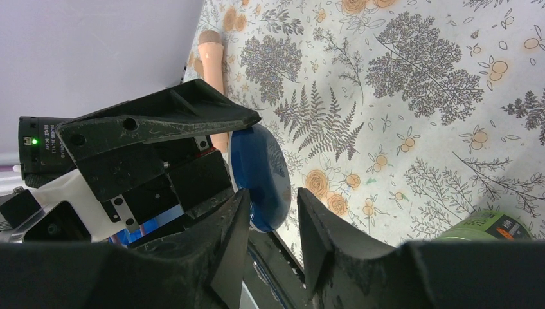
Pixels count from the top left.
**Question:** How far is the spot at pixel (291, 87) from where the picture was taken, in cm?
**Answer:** 41.2cm

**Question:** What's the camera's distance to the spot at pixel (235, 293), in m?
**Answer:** 0.092m

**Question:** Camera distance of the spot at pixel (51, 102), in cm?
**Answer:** 63.4cm

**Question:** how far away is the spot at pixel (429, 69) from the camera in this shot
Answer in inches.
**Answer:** 10.8in

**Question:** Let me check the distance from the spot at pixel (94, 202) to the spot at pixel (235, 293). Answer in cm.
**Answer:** 17.1cm

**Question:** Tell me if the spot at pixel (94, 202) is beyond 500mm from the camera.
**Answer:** no

